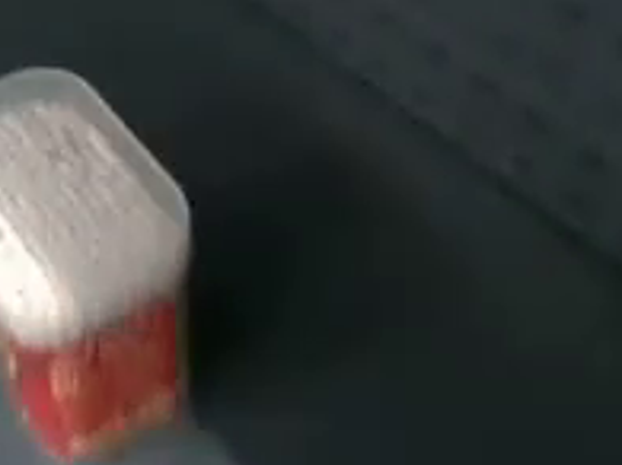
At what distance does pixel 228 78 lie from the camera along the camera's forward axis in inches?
17.99

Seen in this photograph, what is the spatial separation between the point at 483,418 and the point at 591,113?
11.3cm

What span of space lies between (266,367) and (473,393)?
0.224 ft

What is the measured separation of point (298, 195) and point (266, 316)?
0.062 meters

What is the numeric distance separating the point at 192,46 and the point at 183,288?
0.198m

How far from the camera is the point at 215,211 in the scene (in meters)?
0.404

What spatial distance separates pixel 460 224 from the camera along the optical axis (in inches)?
15.85

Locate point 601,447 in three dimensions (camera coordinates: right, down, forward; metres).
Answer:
(0.091, 0.068, 0.345)

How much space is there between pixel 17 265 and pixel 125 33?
0.220 m

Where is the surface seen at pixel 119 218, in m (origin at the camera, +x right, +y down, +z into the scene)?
(-0.053, -0.004, 0.288)

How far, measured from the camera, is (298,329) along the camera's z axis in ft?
1.198

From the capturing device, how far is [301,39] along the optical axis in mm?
473

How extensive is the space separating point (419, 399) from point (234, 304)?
7.2cm

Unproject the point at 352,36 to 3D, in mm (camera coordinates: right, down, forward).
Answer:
(17, -83, 443)

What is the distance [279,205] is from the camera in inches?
15.98

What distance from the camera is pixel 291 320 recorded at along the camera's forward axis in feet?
1.205

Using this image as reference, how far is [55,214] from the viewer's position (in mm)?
286

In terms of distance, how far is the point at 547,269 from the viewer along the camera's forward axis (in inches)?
15.37
